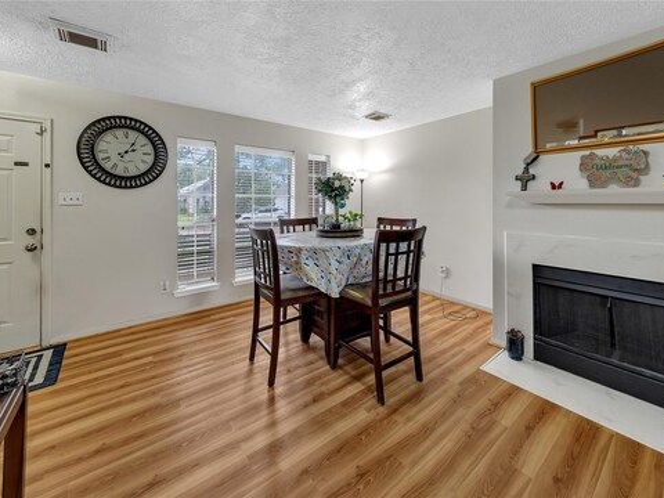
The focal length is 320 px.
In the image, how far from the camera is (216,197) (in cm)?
369

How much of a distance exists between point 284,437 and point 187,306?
2369 millimetres

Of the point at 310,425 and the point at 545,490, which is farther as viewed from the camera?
the point at 310,425

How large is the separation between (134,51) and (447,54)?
7.29 feet

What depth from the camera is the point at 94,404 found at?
6.45 ft

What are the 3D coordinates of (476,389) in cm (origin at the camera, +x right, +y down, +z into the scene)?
(97, 95, 215)

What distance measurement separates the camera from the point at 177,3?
5.66 ft

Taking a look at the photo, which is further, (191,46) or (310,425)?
(191,46)

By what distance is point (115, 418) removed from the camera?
6.05 ft

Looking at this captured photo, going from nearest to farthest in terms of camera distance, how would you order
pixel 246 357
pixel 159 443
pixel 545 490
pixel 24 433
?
pixel 24 433 → pixel 545 490 → pixel 159 443 → pixel 246 357

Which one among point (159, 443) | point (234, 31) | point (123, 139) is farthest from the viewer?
point (123, 139)

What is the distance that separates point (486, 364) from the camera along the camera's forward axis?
246 cm

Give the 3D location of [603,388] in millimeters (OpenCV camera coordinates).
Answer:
(1817, 931, 2142)

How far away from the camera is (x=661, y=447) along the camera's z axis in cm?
163

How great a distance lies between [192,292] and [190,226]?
752 millimetres

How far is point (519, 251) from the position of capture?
254 cm

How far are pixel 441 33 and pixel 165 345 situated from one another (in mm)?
3175

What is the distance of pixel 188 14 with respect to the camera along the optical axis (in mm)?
1821

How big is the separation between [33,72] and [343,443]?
3.63m

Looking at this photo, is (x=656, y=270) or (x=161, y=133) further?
(x=161, y=133)

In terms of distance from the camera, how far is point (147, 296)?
333 centimetres

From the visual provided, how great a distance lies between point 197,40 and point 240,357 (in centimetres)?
230

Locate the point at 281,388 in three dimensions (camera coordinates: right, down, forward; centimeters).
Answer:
(-34, 93, 214)
